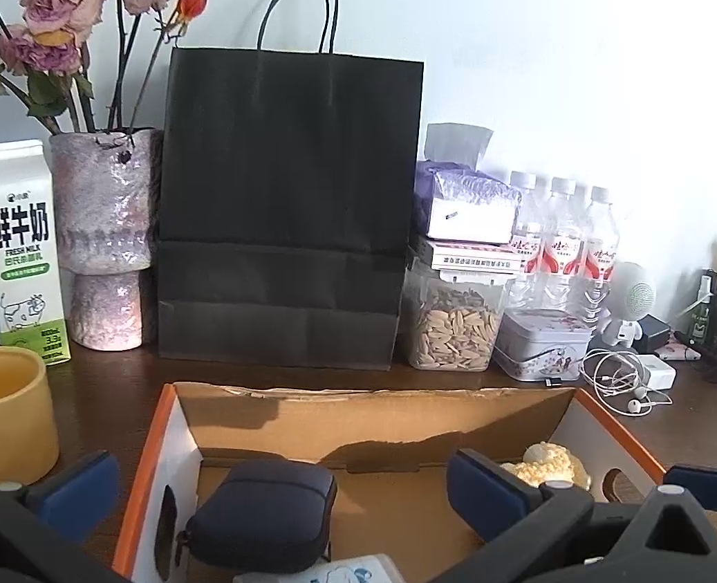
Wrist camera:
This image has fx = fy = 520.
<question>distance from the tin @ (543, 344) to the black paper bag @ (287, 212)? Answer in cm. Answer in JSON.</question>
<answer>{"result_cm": 32.2}</answer>
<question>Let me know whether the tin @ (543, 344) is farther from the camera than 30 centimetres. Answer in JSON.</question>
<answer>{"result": true}</answer>
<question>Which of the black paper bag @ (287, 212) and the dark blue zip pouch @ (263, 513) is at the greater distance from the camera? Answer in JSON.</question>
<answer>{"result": "black paper bag"}</answer>
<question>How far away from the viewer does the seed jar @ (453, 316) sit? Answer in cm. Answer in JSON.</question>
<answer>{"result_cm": 55.9}</answer>
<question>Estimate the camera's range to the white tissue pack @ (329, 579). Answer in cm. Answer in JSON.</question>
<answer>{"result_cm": 22.6}</answer>
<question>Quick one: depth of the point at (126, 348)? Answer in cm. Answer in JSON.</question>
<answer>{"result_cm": 53.5}</answer>
